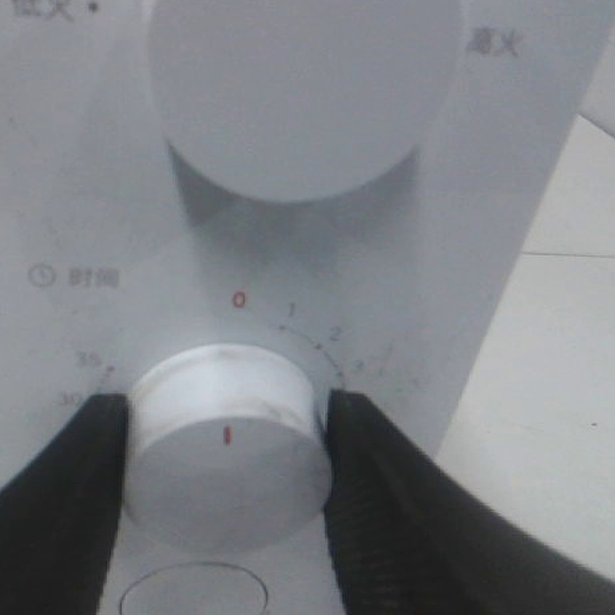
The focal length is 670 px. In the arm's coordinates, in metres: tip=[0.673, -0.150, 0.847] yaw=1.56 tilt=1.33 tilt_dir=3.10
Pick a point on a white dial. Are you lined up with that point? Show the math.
White dial: pixel (298, 83)
Where the gripper would land if lowered straight down: (224, 441)
Gap right in the image: about -0.001 m
Gap up in the image: about -0.006 m, ignoring height (the point only appears above the landing spot because of the viewpoint)
Image right, in the arm's axes = (cos(yaw), sin(yaw)) = (cos(1.56), sin(1.56)) = (0.011, 1.000)
Image up, in the arm's axes = (-sin(yaw), cos(yaw)) = (-1.000, 0.011)
Move = gap right * image right + gap up * image up = -0.001 * (0.011, 1.000) + (-0.006) * (-1.000, 0.011) = (0.006, -0.001) m
Target = tip + move = (0.673, -0.150) + (0.006, -0.001) = (0.679, -0.151) m
Length of the move = sqrt(0.006^2 + (-0.001)^2) = 0.006 m
Lined up (within 0.02 m)? 0.006 < 0.02, so yes
